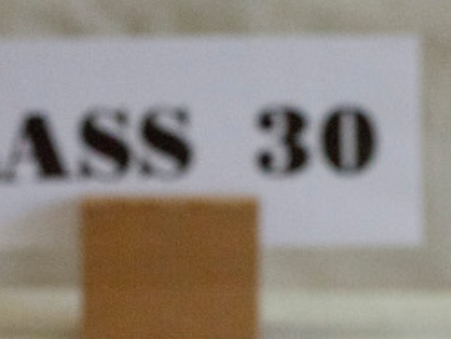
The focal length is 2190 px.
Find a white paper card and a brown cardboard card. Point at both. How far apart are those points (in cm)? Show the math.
White paper card: at (124, 138), depth ~ 82.6 cm
Brown cardboard card: at (169, 271), depth ~ 81.4 cm
Gap across the image ~ 5.4 cm
Depth gap = 82.6 - 81.4 = 1.2 cm
Straight-line distance = sqrt(gap across the image**2 + depth gap**2) = sqrt(5.4**2 + 1.2**2) = 5.5 cm
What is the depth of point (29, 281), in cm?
94.3
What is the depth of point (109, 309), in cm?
82.0
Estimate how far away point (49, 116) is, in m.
0.825
